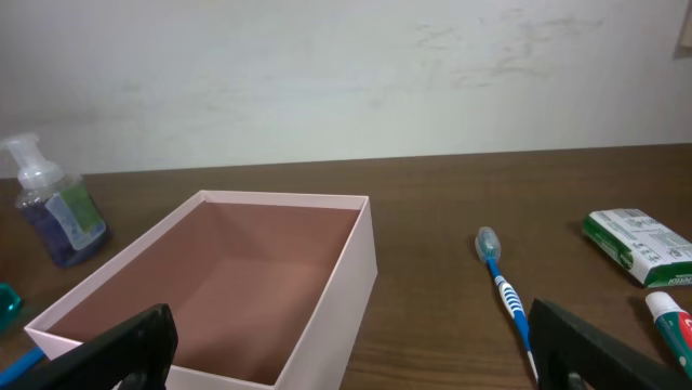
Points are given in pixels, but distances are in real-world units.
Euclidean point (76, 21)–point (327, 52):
0.456 metres.
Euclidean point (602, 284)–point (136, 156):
0.810 metres.
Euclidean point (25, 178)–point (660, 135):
0.882 metres.
